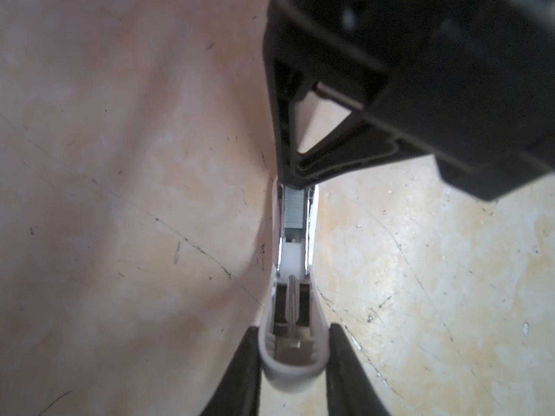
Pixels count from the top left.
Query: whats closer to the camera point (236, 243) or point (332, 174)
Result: point (332, 174)
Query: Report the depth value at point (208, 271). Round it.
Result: 15 cm
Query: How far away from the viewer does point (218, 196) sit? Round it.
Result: 15 cm
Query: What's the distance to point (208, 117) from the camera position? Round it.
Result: 15 cm
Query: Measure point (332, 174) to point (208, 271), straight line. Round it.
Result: 9 cm
